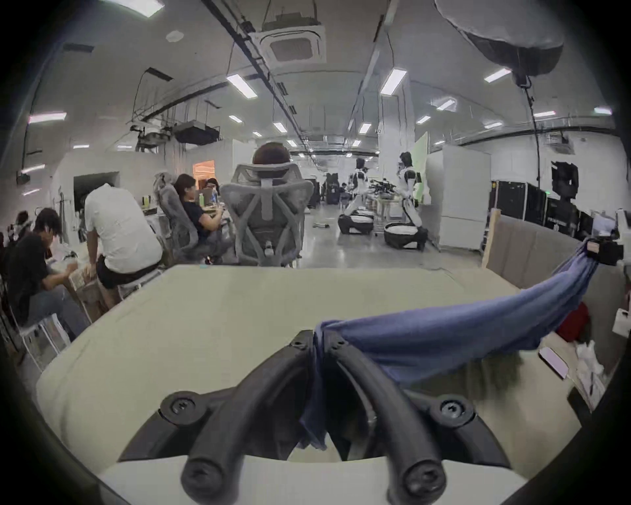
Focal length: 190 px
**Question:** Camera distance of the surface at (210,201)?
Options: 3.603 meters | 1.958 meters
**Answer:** 1.958 meters

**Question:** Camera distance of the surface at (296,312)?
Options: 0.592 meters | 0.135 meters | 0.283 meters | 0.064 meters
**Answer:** 0.592 meters

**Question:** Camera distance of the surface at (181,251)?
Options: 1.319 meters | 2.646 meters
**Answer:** 1.319 meters

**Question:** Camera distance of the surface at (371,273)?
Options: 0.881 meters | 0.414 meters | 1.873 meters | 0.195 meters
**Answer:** 0.881 meters

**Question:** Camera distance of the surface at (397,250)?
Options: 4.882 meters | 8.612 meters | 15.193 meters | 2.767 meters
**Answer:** 2.767 meters

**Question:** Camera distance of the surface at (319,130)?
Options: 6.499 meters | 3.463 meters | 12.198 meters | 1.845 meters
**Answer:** 6.499 meters

